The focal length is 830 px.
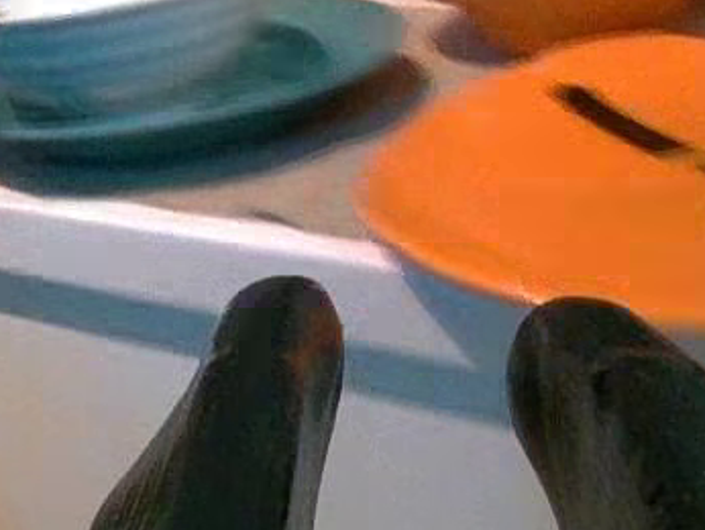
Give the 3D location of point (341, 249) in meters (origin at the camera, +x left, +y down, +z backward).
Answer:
(0.004, -0.005, -0.270)

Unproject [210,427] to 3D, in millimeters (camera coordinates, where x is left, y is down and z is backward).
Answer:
(11, 13, -67)

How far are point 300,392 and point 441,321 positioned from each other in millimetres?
184

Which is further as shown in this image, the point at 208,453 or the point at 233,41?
the point at 233,41

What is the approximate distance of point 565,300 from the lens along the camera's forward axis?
0.098 m

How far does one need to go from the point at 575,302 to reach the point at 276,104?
246 mm

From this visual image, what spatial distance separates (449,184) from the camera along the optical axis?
0.921 feet

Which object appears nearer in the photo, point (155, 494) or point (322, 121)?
point (155, 494)

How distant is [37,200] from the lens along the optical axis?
34.0cm

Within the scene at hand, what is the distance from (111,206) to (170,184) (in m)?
0.025

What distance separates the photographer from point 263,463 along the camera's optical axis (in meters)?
0.064

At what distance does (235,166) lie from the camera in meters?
0.341

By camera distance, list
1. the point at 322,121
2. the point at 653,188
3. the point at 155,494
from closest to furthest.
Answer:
the point at 155,494 < the point at 653,188 < the point at 322,121

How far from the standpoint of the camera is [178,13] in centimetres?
32.8

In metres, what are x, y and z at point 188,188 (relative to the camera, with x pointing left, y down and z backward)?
(0.065, -0.030, -0.328)

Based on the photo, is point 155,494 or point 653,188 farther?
point 653,188

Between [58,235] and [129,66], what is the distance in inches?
2.93

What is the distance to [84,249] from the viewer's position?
329mm

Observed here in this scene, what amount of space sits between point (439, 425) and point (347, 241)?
0.082m

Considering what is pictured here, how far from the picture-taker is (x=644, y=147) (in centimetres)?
30.1

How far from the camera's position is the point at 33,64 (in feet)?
1.104

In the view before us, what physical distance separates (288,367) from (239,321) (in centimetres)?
1.4

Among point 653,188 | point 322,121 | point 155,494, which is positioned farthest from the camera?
point 322,121
